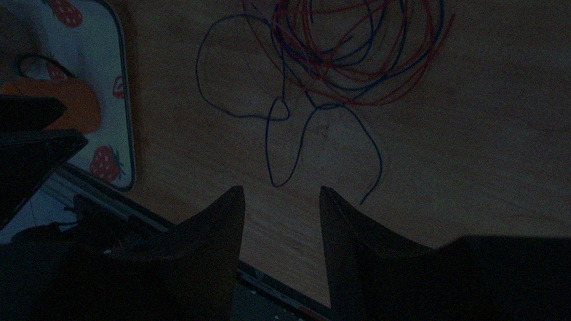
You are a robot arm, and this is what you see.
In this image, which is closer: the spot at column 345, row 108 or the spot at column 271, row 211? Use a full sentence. In this photo, of the spot at column 345, row 108 and the spot at column 271, row 211, the one closer to the camera is the spot at column 345, row 108.
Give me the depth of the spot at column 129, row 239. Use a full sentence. The picture puts the spot at column 129, row 239 at a depth of 48.5 centimetres.
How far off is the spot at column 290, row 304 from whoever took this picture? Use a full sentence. In this image, the depth of the spot at column 290, row 304 is roughly 36.9 centimetres.
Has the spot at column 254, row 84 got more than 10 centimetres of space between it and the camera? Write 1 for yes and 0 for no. 1
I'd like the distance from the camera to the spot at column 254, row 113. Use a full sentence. The distance from the camera to the spot at column 254, row 113 comes out to 30.3 centimetres.
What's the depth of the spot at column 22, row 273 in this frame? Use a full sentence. The spot at column 22, row 273 is at a depth of 3.2 centimetres.
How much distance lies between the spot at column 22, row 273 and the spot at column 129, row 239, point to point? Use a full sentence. Measured in 3D, the distance from the spot at column 22, row 273 to the spot at column 129, row 239 is 52.1 centimetres.
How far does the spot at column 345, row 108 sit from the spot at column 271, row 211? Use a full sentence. The 3D distance between the spot at column 271, row 211 and the spot at column 345, row 108 comes to 14.8 centimetres.
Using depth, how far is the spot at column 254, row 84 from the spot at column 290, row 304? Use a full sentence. The actual distance between the spot at column 254, row 84 and the spot at column 290, row 304 is close to 27.8 centimetres.
